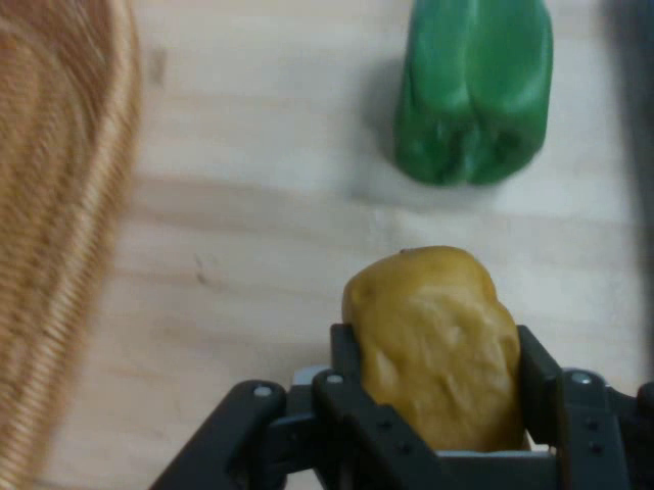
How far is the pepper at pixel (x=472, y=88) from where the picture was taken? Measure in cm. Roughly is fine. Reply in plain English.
24 cm from the camera.
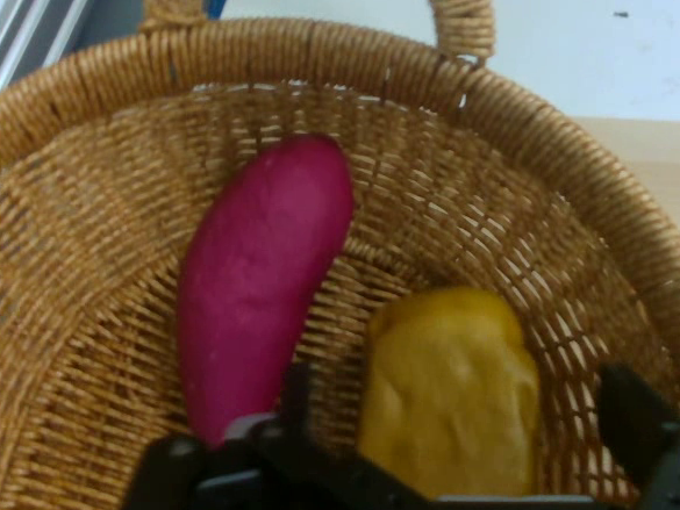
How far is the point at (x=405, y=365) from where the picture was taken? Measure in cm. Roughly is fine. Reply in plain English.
21 cm from the camera.
